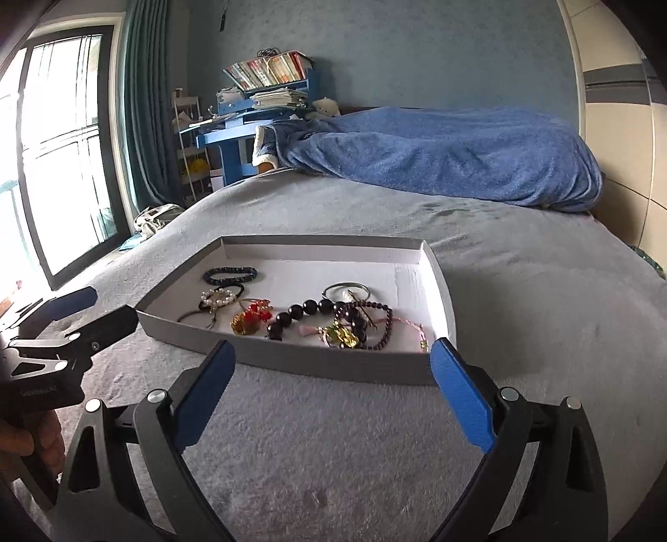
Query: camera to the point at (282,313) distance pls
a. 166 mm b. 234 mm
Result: b
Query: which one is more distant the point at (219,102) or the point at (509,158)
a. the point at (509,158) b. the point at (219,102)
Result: b
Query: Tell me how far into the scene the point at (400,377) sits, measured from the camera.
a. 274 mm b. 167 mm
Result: b
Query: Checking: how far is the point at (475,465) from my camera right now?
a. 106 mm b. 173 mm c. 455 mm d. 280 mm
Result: a
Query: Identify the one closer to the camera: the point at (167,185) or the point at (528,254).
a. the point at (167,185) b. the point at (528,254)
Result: b
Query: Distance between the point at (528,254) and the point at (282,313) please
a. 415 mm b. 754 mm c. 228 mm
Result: a
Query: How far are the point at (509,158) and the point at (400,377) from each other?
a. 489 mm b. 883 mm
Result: b
